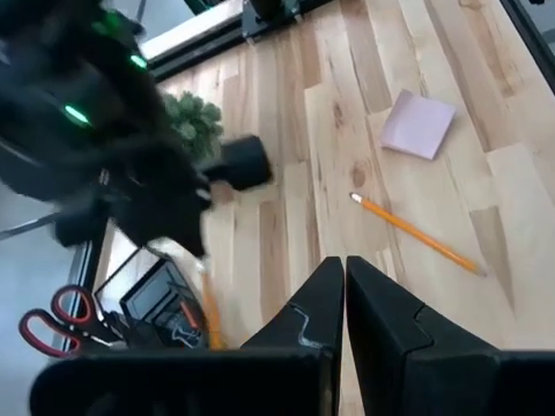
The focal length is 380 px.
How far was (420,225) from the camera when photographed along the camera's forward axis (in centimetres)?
42.6

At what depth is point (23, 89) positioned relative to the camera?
0.22 meters

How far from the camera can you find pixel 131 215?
303 mm

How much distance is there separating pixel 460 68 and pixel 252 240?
37.5cm

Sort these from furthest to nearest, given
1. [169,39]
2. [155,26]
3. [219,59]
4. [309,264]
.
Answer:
1. [155,26]
2. [169,39]
3. [219,59]
4. [309,264]

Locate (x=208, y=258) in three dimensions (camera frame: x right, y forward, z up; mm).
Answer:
(-99, 562, -74)

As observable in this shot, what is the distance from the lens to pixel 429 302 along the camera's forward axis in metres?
0.39

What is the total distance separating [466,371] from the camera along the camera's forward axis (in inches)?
1.50

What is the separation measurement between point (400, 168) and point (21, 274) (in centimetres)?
259.3

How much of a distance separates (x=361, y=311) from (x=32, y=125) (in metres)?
0.22

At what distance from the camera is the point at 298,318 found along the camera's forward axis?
0.222 ft

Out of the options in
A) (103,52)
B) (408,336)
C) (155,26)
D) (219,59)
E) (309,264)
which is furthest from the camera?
(155,26)

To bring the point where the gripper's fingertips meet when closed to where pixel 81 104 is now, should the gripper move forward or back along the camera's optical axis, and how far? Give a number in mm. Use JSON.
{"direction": "forward", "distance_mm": 105}

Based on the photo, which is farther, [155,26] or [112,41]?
[155,26]

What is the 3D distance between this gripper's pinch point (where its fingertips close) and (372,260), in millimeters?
344

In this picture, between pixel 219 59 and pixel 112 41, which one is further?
pixel 219 59

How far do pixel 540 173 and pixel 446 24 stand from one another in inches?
11.25

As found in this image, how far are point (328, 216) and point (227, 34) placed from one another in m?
0.52

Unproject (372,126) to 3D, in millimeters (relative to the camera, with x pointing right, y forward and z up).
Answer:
(136, 520, 115)

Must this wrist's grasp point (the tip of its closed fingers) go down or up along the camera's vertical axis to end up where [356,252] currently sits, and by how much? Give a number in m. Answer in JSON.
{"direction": "down", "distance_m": 0.034}

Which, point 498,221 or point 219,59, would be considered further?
point 219,59

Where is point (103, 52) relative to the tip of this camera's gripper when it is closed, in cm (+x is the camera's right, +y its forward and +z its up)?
(-11.9, 11.5, 10.8)

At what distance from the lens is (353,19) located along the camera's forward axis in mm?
646

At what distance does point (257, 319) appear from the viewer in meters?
0.48

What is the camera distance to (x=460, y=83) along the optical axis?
479 millimetres

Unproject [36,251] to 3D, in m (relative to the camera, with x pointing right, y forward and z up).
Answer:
(-1.465, 2.430, -0.267)

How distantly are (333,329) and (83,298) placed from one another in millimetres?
454
